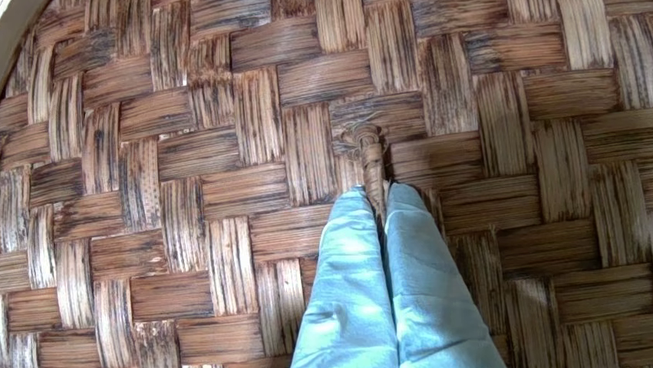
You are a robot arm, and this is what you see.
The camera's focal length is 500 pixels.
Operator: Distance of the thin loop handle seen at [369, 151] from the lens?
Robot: ~5.3 in
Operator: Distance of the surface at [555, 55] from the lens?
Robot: ~5.2 in
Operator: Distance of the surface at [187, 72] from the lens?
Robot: ~5.8 in
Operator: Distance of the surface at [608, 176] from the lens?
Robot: ~5.0 in
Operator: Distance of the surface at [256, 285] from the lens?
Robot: ~5.5 in
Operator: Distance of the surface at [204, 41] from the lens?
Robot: ~5.8 in
